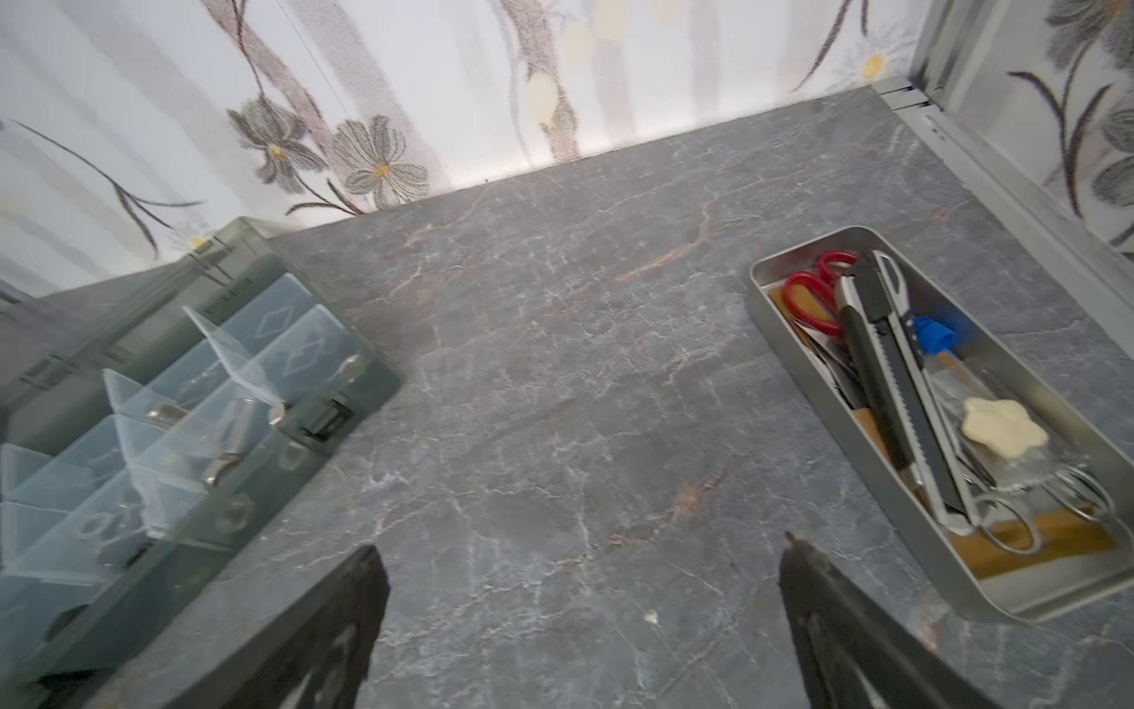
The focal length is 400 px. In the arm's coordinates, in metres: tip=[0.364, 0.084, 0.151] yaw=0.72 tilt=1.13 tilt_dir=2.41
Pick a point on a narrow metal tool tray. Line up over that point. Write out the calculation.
Narrow metal tool tray: pixel (1037, 592)
Going straight down, the gripper lands at: (648, 618)
Error right in the image ~ 0.169 m
Error up in the image ~ 0.003 m
Image right, in the arm's axes = (cos(yaw), sin(yaw)) = (cos(0.72), sin(0.72)) = (0.752, 0.659)
Image up, in the arm's axes = (-sin(yaw), cos(yaw)) = (-0.659, 0.752)
Move = error right * image right + error up * image up = 0.169 * (0.752, 0.659) + 0.003 * (-0.659, 0.752) = (0.125, 0.114) m
New position = tip + move = (0.364, 0.084) + (0.125, 0.114) = (0.489, 0.198) m
Distance to move = sqrt(0.125**2 + 0.114**2) = 0.169 m
Lined up already (within 0.02 m)? 0.169 >= 0.02, so no
